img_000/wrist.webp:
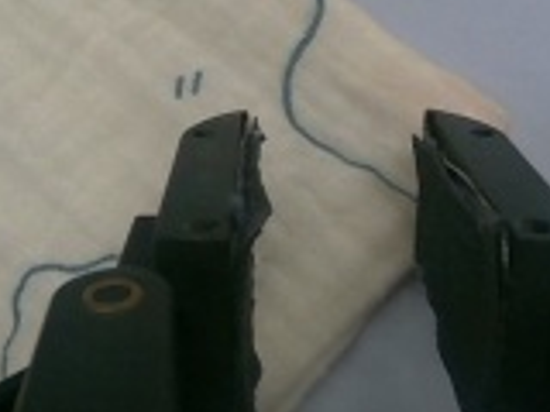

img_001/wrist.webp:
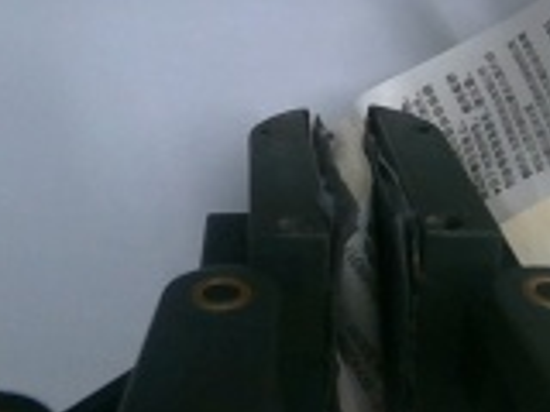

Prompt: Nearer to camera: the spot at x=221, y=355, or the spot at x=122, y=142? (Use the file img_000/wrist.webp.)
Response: The spot at x=221, y=355 is nearer.

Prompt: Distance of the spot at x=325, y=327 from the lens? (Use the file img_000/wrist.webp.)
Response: It's roughly 5.1 inches from the lens.

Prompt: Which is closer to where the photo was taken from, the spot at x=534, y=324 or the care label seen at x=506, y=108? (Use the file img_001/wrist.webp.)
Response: I'd say the spot at x=534, y=324.

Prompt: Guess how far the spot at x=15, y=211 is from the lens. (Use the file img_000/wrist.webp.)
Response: Looks like 4.9 inches.

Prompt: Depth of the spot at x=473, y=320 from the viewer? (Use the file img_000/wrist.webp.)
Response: Depth: 3.3 inches.

